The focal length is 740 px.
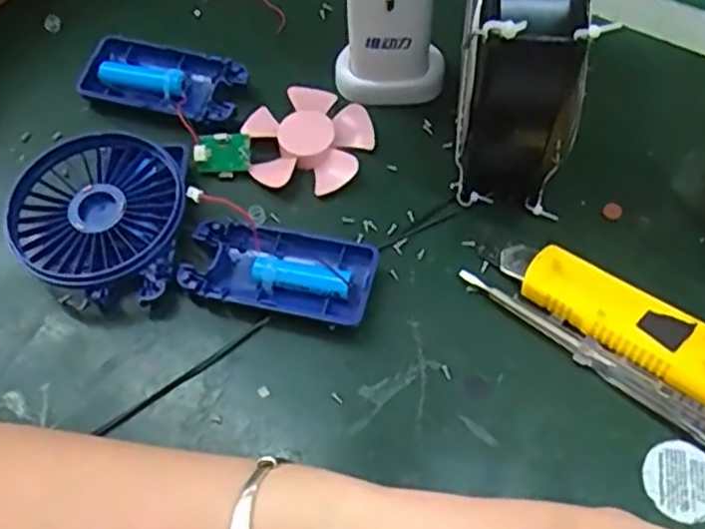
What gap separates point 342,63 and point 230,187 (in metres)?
0.100

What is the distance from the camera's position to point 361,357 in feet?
1.160

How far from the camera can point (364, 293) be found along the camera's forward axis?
0.355 metres

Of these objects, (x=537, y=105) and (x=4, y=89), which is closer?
(x=537, y=105)

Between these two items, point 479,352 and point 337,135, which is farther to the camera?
point 337,135

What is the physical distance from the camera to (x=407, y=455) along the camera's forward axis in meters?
0.330

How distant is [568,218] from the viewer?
38.5cm

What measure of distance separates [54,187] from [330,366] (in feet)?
0.592

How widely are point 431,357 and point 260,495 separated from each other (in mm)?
123

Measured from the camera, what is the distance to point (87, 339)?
36.4cm

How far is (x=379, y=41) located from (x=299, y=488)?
9.44 inches

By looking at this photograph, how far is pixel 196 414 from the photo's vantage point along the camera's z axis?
1.125 feet

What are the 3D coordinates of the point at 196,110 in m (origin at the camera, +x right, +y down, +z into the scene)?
(-0.089, -0.088, 0.425)

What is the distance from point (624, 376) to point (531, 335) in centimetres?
4.5

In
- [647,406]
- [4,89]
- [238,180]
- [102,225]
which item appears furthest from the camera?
[4,89]

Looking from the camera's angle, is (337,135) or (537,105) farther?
(337,135)

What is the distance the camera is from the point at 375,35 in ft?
1.276

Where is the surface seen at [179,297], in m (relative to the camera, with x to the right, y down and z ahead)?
(-0.088, 0.017, 0.377)

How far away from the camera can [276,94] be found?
1.398 feet

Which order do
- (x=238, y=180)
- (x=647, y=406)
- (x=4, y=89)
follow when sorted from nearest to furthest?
(x=647, y=406)
(x=238, y=180)
(x=4, y=89)

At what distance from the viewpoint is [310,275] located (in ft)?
1.189

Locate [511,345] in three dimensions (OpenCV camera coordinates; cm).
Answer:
(7.6, 3.9, 35.2)

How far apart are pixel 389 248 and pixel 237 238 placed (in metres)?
0.078
